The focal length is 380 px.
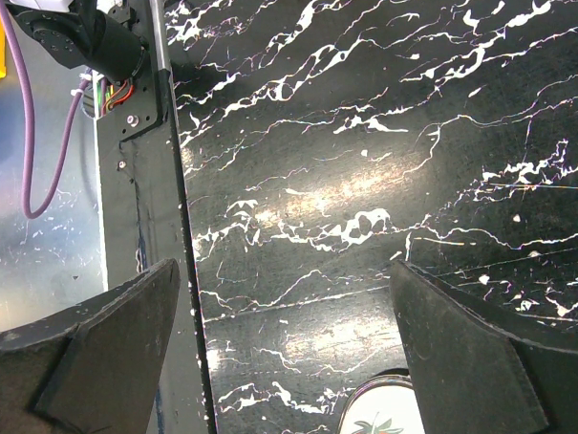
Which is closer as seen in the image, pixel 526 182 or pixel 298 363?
pixel 526 182

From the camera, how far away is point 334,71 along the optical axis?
347 millimetres

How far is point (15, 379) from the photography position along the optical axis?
6.0 centimetres

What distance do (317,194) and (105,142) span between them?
0.304 m

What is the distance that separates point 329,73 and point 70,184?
0.375 m

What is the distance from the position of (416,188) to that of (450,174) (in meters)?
0.028

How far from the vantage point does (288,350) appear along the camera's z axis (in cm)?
32.8

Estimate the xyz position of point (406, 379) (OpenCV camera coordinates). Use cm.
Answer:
(8.4, 11.6, 26.5)

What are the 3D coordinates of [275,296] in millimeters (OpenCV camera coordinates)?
(-12, 73, 341)

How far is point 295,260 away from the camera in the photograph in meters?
0.337

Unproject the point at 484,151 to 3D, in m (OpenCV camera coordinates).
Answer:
(0.147, -0.049, 0.281)

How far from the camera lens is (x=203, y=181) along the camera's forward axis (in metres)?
0.398

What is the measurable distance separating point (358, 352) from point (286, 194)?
152 millimetres

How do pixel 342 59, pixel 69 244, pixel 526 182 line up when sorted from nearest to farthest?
pixel 526 182 → pixel 342 59 → pixel 69 244

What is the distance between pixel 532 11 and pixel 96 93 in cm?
49.6

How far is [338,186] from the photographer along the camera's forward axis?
1.079 ft

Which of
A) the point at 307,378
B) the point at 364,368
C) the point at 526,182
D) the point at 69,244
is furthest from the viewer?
the point at 69,244

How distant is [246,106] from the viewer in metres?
0.388

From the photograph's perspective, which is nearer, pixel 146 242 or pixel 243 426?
pixel 243 426

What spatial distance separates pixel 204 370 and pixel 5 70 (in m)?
0.620

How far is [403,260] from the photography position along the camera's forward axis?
295 mm

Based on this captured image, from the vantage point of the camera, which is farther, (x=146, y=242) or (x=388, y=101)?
(x=146, y=242)

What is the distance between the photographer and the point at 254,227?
1.187 ft
